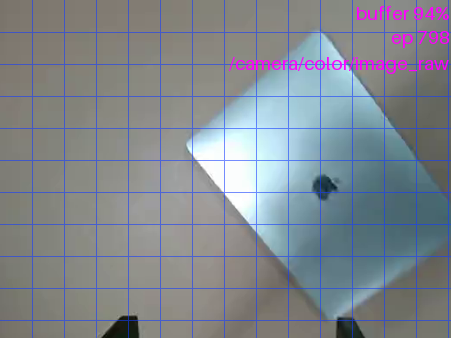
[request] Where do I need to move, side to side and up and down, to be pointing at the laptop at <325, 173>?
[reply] 9 centimetres to the right, 7 centimetres up.
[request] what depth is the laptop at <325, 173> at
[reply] 42 centimetres.
